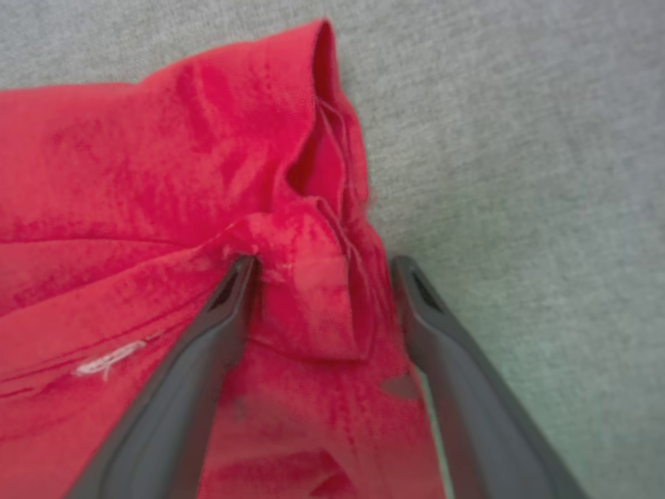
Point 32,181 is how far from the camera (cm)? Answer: ~9.6 centimetres
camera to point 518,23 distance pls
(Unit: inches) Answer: ~3.5 inches
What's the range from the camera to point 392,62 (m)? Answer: ~0.091 metres
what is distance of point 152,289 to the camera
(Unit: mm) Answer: ~95 millimetres
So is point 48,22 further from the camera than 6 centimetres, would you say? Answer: Yes
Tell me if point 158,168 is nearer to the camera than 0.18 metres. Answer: Yes
